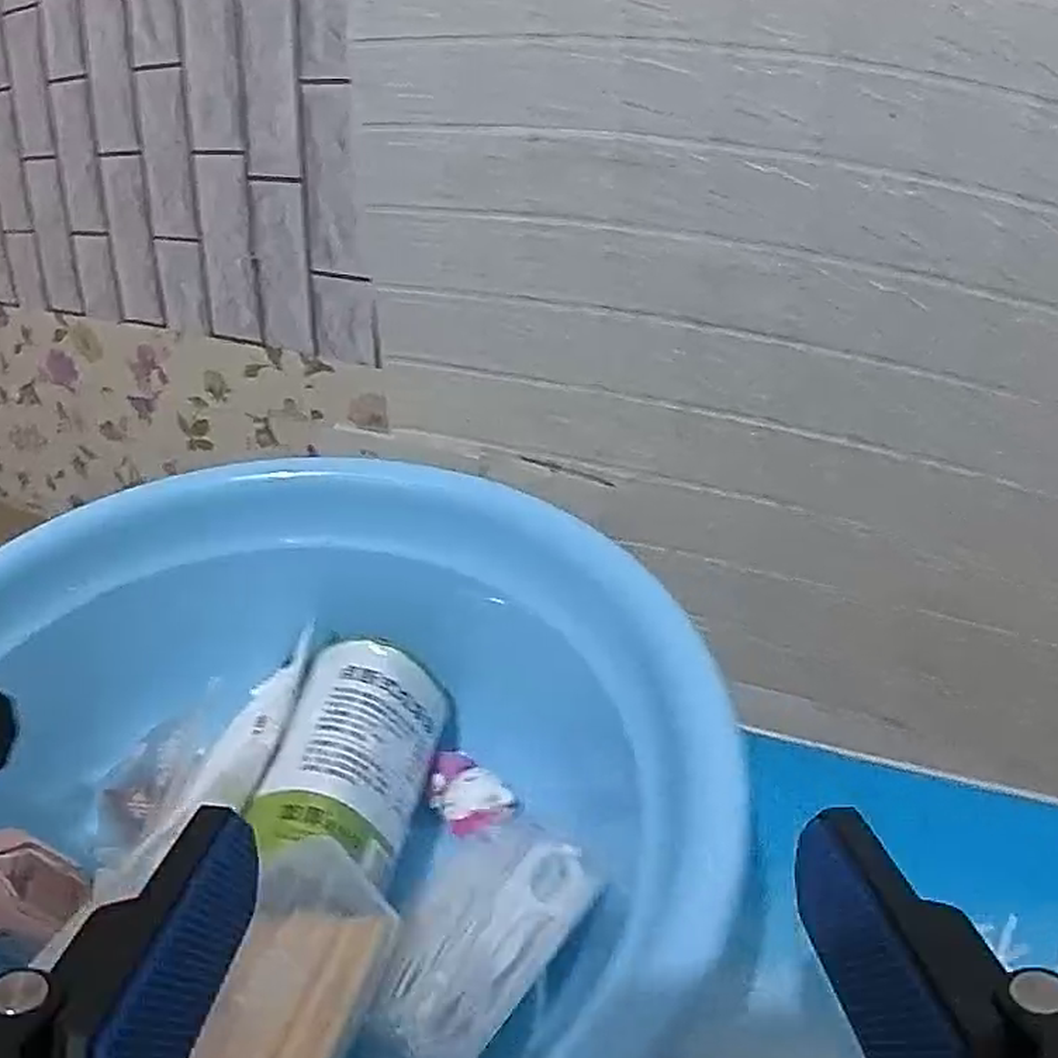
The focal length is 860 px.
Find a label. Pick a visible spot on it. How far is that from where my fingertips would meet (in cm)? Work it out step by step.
Where the fingertips would meet: pixel (533, 823), depth ≈ 12.9 cm
Label: pixel (348, 771), depth ≈ 24.4 cm
Ahead = object depth - fingertip depth = 24.4 - 12.9 = 11.5 cm
Right of the fingertips ≈ -5.3 cm
Down from the fingertips ≈ 1.8 cm
Straight-line distance = sqrt(ahead^2 + right^2 + down^2) = sqrt(11.5^2 + (-5.3)^2 + 1.8^2) = 12.8 cm
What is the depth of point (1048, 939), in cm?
24.0
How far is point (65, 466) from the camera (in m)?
1.156
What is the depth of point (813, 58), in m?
0.497
